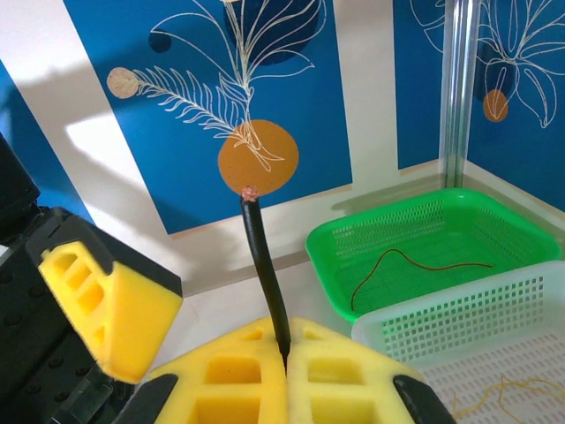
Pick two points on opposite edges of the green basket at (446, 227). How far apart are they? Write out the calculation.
Physical size ≈ 37.2 cm
Opposite edges: (320, 278), (521, 216)
Apparent size = sqrt((521 - 320)^2 + (278 - 216)^2) = 210 px
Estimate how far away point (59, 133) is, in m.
0.598
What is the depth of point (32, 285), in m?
0.160
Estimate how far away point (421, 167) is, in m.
0.785
